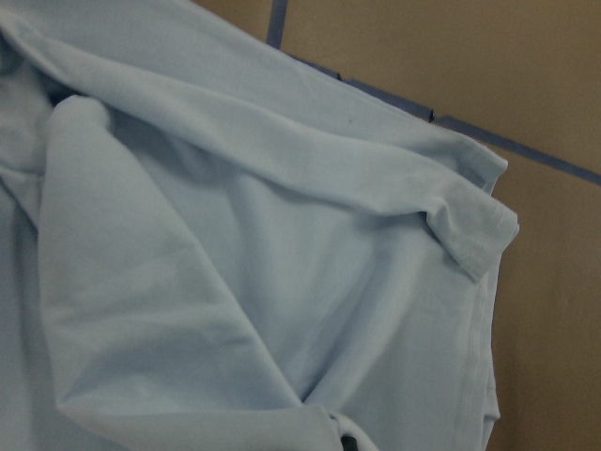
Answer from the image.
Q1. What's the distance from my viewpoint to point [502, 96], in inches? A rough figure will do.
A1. Approximately 14 in.

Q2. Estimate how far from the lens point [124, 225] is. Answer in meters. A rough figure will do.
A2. Approximately 0.21 m.

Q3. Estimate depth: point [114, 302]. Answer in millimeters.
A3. Approximately 200 mm.

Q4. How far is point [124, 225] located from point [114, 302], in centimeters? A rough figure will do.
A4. Approximately 4 cm.

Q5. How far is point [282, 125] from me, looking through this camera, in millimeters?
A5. Approximately 267 mm.

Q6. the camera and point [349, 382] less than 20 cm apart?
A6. No.

